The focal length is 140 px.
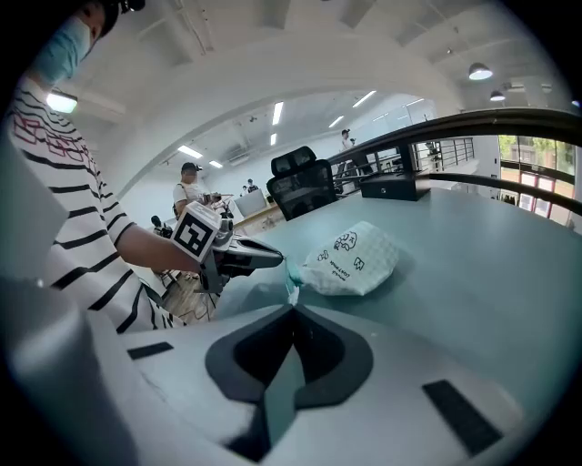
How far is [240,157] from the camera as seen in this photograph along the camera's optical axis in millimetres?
4755

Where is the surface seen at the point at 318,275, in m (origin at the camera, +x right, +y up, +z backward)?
(0.038, -0.057, -0.198)

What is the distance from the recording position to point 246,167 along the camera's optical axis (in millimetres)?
4844

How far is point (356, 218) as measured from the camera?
1.338 feet

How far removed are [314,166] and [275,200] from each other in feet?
1.325

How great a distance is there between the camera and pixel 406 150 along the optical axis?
492 millimetres

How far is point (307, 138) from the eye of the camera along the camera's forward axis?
188.73 inches

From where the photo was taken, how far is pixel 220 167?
4.767 metres

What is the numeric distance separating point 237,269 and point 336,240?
0.188 meters

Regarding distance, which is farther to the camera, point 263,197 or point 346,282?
point 263,197

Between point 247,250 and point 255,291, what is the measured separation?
10.5 centimetres

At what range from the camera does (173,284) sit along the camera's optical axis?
284.1 centimetres

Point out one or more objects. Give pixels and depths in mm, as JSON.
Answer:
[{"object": "pouch", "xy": [354, 259], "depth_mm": 191}]

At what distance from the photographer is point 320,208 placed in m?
0.650

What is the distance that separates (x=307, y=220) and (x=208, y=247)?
0.429 meters

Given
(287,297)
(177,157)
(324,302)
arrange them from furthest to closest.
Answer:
1. (177,157)
2. (287,297)
3. (324,302)

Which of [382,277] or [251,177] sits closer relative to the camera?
[382,277]

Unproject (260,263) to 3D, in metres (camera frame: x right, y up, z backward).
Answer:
(-0.058, -0.047, -0.237)
